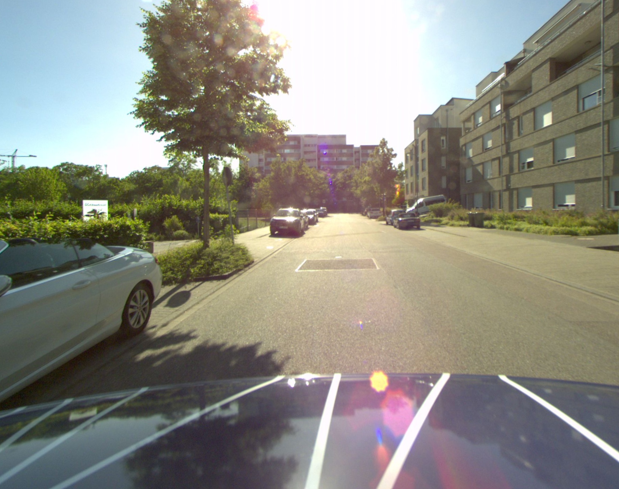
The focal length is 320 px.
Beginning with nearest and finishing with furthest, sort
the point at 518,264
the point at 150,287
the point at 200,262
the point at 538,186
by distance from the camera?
the point at 150,287, the point at 200,262, the point at 518,264, the point at 538,186

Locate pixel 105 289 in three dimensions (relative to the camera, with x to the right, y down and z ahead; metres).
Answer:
(-2.20, 0.46, 3.80)

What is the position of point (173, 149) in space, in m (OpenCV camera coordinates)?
(-3.32, -2.36, 8.06)

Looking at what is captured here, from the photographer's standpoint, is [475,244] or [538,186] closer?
[475,244]

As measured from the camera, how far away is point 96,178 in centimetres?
7364

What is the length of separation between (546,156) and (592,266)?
17336 mm

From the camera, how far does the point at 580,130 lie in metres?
17.7

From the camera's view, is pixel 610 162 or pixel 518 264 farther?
pixel 610 162

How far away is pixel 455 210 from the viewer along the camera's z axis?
2778cm

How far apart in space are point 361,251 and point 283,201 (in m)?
34.3

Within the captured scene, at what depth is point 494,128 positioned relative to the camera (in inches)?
1105

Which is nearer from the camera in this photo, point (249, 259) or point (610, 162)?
point (249, 259)

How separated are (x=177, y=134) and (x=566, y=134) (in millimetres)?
23152

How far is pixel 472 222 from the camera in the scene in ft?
72.5

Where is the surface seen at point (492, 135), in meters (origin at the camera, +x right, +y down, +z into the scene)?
(17.77, -10.47, 28.67)

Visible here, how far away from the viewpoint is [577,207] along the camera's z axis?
1850 centimetres

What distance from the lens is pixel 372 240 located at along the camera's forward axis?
57.0 feet

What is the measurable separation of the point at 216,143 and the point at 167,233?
14253 mm

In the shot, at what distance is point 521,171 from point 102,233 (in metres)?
28.2

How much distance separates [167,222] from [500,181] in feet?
89.3

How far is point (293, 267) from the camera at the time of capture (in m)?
9.62

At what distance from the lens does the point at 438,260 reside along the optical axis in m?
10.4

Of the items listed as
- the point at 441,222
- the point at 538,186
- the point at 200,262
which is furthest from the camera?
the point at 441,222
